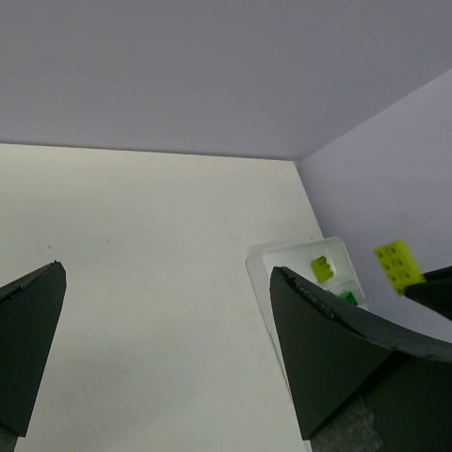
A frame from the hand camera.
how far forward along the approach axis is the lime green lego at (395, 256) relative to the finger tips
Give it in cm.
17.6

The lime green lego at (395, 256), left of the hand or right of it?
right

